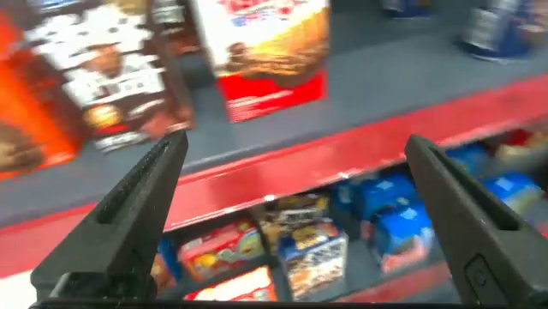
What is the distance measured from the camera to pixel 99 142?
256 mm

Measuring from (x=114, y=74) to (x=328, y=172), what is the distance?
0.633 feet

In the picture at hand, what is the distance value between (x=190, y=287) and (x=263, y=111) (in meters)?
0.468

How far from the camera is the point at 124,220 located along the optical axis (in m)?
0.079

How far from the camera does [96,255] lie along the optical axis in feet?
0.222

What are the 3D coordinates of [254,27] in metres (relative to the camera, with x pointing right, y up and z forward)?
(-0.015, 0.101, 0.220)

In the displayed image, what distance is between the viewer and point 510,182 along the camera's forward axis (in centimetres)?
55.5

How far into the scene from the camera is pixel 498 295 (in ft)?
0.225

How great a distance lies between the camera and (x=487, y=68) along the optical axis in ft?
0.984

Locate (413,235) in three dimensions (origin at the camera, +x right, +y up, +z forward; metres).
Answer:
(0.241, -0.136, 0.481)

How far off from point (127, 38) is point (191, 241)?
0.440 metres

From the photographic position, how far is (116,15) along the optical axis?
0.191 metres

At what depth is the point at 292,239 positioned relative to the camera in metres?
0.460

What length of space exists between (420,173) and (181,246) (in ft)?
1.747

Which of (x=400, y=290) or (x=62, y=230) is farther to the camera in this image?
(x=400, y=290)

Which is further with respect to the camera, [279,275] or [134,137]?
[279,275]

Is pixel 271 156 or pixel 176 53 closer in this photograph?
pixel 271 156

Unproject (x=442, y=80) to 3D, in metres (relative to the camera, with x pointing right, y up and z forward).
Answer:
(0.176, 0.079, 0.291)

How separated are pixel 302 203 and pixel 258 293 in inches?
6.72

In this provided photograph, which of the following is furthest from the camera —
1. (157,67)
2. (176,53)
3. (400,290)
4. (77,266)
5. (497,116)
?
(400,290)

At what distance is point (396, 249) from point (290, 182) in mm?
348

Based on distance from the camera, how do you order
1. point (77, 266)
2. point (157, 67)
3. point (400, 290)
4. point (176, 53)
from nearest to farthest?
1. point (77, 266)
2. point (157, 67)
3. point (176, 53)
4. point (400, 290)

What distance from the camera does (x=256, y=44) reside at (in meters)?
0.228
